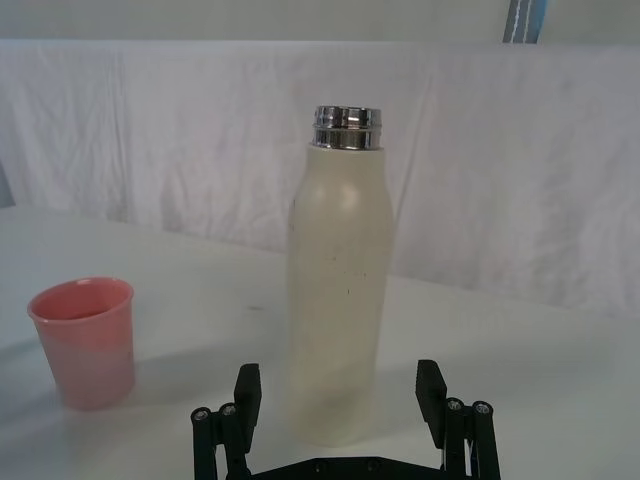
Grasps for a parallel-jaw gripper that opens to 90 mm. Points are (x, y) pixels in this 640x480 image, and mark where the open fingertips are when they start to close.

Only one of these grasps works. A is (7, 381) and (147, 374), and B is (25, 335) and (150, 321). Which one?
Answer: B

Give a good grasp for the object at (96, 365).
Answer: [[16, 348], [151, 318]]

